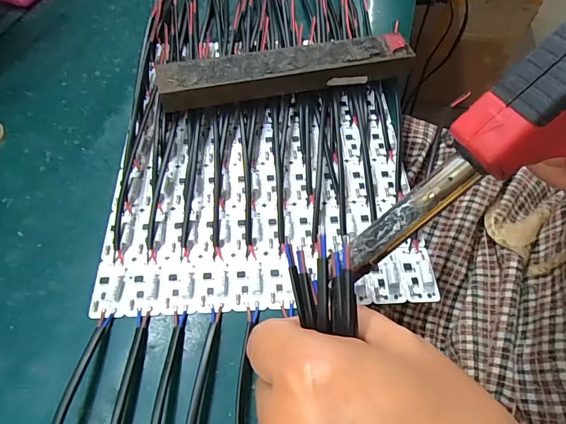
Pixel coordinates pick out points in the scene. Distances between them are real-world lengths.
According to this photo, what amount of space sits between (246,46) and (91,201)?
0.186m

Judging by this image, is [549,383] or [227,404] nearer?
[227,404]

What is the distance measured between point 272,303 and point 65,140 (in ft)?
0.651

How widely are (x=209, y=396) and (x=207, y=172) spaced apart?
142 millimetres

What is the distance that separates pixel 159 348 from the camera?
0.206m

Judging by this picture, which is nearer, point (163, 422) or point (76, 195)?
point (163, 422)

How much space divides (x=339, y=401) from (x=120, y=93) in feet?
0.948

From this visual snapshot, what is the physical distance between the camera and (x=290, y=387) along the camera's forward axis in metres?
0.121

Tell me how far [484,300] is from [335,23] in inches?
10.51

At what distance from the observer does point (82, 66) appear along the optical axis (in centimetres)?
32.9

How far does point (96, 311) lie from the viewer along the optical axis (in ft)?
0.709

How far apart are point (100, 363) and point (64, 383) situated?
0.060ft

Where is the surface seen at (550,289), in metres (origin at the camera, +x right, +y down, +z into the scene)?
(0.183, 0.053, 0.266)

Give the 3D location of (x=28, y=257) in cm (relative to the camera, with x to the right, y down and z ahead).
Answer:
(-15.4, 2.8, 23.4)

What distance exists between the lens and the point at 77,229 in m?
0.246

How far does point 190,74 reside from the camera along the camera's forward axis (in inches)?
10.81

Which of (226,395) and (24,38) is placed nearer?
(226,395)

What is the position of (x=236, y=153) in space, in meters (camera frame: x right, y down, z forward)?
(-0.033, -0.042, 0.277)

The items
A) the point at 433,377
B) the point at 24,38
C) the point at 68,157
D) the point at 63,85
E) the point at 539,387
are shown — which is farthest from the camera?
the point at 24,38

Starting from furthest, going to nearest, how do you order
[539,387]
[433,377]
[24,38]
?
[24,38] > [539,387] > [433,377]

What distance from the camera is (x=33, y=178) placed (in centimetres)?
26.6

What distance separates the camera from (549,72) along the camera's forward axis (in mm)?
144

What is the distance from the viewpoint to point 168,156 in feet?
0.903
